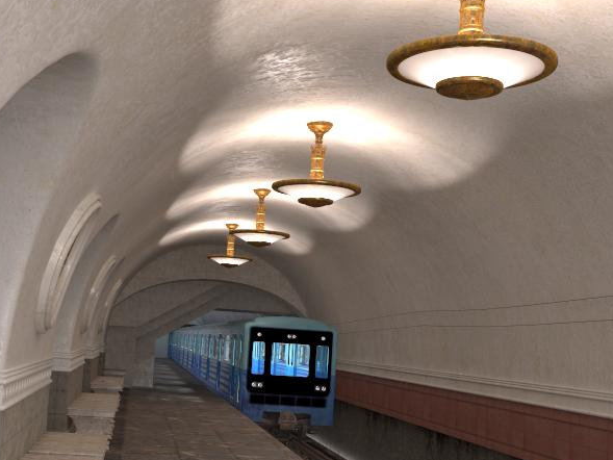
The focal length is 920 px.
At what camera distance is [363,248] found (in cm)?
1639

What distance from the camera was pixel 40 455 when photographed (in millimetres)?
7083

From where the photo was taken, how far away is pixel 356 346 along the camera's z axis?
788 inches

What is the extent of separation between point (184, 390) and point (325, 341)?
20.7 ft

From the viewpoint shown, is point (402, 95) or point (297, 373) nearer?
point (402, 95)

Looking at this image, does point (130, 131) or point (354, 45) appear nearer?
point (130, 131)

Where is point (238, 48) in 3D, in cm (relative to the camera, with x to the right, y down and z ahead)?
(-50, -134, 683)

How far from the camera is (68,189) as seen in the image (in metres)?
6.16

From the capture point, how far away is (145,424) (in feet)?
50.3

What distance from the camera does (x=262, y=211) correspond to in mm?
15183

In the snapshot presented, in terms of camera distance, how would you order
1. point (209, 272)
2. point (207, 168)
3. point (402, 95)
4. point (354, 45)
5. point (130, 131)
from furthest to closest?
point (209, 272) > point (207, 168) > point (402, 95) > point (354, 45) > point (130, 131)

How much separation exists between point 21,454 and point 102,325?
12.0 meters

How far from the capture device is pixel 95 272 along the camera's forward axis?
39.4ft

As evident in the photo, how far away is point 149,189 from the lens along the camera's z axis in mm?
10900

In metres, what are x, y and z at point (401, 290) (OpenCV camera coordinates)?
(1.60, 1.04, 15.90)

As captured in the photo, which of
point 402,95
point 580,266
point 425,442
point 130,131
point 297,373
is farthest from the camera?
point 297,373

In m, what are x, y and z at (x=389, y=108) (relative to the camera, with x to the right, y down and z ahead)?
(0.84, -1.24, 9.63)

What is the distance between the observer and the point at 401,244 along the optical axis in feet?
47.5

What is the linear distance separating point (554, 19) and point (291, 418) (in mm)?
15345

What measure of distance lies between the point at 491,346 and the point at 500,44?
7.82 meters

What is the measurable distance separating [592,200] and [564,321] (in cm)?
202

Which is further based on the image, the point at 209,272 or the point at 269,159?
the point at 209,272

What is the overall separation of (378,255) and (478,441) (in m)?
4.13
